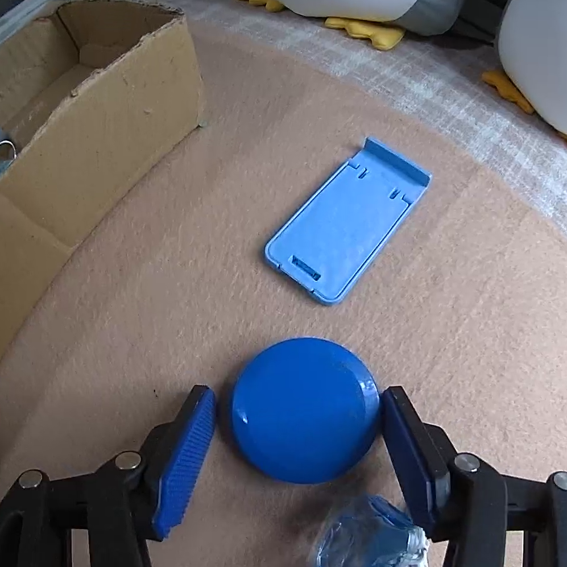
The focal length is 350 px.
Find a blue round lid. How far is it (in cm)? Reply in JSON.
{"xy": [305, 401], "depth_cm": 11.0}
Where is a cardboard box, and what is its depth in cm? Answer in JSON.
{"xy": [96, 88], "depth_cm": 9.1}
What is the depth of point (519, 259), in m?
0.139
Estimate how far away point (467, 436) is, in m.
0.117
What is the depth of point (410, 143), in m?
0.157
